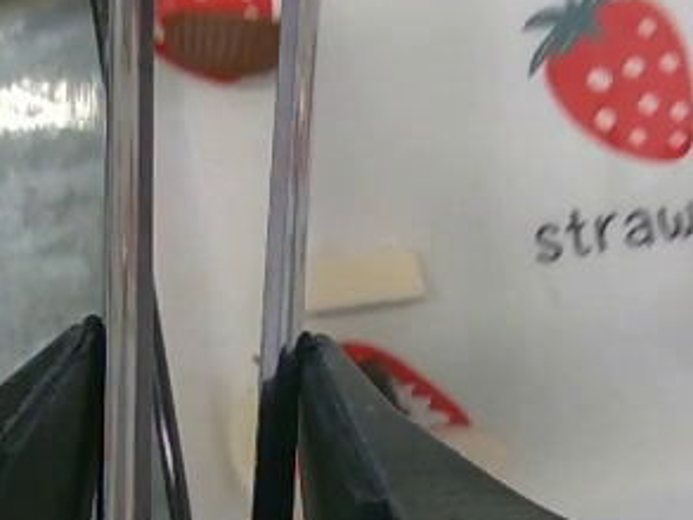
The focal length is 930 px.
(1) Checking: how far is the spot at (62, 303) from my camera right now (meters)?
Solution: 0.267 m
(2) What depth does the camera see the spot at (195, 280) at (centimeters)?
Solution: 27.1 cm
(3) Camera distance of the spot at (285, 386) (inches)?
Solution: 5.6 in
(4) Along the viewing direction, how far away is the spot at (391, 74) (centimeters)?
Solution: 28.4 cm
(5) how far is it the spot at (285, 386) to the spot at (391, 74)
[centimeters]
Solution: 16.3 cm
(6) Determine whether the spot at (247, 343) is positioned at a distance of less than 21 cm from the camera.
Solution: no
